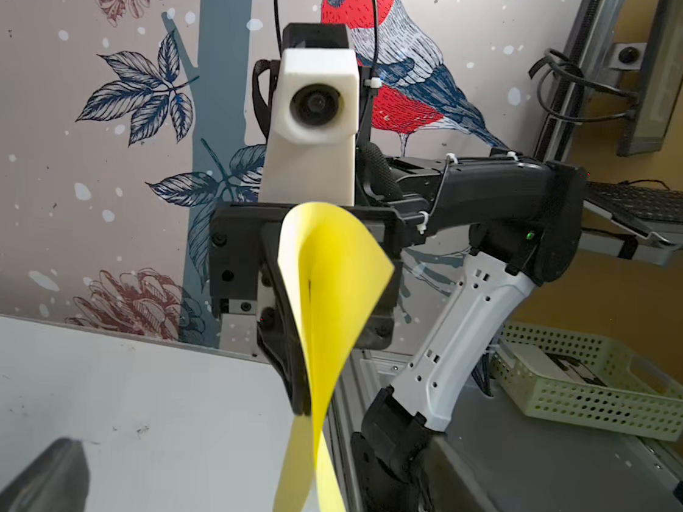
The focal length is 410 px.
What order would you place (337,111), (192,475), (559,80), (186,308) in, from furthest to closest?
1. (186,308)
2. (559,80)
3. (192,475)
4. (337,111)

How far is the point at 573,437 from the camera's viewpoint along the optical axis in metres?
0.82

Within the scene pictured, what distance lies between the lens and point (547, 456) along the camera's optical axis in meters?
0.76

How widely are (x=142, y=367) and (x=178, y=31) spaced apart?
0.53 meters

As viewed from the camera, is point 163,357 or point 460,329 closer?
point 460,329

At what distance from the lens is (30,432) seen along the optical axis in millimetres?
505

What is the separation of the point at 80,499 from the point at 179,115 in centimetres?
67.2

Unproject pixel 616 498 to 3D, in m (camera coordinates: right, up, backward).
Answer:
(0.386, -0.327, -0.718)

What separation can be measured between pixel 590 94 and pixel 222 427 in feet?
2.45

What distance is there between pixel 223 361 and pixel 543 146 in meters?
0.65

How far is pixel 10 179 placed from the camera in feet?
2.12

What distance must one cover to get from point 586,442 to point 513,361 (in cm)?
15.1

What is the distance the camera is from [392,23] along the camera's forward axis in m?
0.66

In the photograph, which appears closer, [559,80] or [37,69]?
[37,69]

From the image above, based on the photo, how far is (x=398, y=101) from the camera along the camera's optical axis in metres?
0.71

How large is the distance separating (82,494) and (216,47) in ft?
2.20

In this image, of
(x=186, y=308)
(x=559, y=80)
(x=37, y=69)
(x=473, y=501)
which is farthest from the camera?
(x=186, y=308)

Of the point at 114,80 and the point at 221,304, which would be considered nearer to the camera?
the point at 221,304

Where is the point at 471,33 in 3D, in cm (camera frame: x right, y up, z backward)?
(20.1, 33.7, -68.8)

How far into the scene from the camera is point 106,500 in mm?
468

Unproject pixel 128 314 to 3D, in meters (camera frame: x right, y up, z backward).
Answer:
(-0.440, -0.114, -0.786)

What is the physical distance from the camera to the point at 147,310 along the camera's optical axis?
789 millimetres

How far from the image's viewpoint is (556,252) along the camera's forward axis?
480mm
